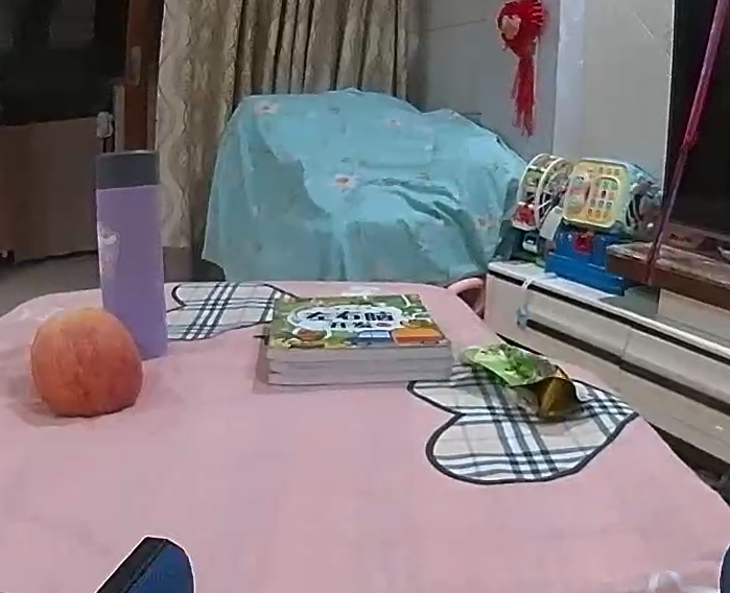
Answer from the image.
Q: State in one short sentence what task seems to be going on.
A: A gripper seems to be getting ready to pick up or tidy items on a cloth-covered surface.
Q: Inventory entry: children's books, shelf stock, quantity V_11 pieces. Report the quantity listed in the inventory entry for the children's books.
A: V_11 pieces
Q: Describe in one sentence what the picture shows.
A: A pink cloth-covered surface holds a reddish fruit, a purple bottle, a stack of books and a crumpled green wrapper, with a blue floral cover, curtains and toys in the background.
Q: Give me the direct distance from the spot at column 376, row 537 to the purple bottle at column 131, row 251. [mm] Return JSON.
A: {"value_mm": 365}
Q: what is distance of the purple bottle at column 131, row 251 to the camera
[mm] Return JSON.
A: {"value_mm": 565}
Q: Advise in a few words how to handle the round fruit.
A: Grip it gently to avoid bruising.
